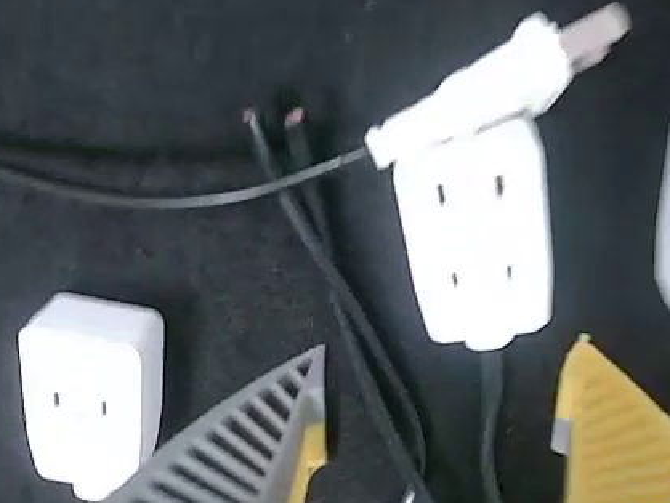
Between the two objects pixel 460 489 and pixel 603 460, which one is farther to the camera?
pixel 460 489

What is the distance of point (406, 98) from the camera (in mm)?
154

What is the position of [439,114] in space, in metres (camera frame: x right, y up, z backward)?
(0.020, 0.026, -0.140)

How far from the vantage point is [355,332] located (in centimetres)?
18.4

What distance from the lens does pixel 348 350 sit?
0.611 feet

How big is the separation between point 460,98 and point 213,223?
2.63 inches

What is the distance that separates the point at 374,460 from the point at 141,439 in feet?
0.213

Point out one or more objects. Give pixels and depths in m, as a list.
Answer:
- loose plug (494, 79): 0.136 m
- double socket (473, 241): 0.149 m

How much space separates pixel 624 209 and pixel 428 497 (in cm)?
9.8

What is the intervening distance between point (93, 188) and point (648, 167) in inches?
4.91

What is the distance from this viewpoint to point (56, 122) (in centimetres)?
16.3

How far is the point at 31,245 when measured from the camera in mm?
180

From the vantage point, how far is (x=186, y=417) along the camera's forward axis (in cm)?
20.4

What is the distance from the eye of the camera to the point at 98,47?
0.154 m

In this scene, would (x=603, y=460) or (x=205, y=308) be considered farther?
(x=205, y=308)

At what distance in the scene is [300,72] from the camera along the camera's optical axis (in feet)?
0.503

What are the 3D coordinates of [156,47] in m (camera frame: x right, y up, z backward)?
(-0.037, 0.042, -0.153)
